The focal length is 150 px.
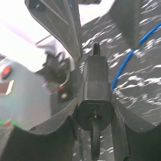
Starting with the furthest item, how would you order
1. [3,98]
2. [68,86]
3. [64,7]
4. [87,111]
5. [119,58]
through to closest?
[3,98] > [68,86] > [119,58] > [64,7] > [87,111]

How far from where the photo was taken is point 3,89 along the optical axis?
2.777 ft

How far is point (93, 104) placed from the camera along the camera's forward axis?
10.5cm

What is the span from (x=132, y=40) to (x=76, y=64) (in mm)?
434

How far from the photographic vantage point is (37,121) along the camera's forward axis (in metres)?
0.612

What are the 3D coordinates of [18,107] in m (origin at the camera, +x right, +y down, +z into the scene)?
(-0.286, 0.129, 0.717)

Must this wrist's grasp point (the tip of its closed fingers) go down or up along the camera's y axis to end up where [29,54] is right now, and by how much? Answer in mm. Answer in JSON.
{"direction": "up", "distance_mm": 99}

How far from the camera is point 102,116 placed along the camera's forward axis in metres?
0.113

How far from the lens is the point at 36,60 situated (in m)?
0.480

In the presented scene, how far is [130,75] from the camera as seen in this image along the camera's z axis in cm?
46.0

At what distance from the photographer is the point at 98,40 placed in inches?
23.56

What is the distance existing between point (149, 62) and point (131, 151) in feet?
1.428

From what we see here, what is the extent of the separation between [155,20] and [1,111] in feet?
2.674

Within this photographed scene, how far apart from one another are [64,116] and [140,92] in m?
0.375

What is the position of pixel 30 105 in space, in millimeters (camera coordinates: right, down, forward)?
(-218, 112, 677)

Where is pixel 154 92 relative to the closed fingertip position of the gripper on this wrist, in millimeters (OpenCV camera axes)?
(202, 16, 248)

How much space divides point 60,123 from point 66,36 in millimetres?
94

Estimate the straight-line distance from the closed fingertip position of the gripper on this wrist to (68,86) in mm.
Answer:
447

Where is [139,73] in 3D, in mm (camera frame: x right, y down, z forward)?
(188, -23, 443)

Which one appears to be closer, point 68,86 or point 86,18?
point 68,86

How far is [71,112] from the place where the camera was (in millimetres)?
102

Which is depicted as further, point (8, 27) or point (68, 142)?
point (8, 27)

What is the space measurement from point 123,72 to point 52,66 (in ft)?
0.792

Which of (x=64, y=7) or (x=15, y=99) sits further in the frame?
(x=15, y=99)

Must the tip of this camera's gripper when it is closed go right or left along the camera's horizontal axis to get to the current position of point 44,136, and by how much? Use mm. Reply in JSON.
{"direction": "left", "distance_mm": 22}

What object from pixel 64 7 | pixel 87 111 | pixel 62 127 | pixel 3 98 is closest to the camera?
pixel 62 127

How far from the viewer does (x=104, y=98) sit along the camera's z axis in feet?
0.335
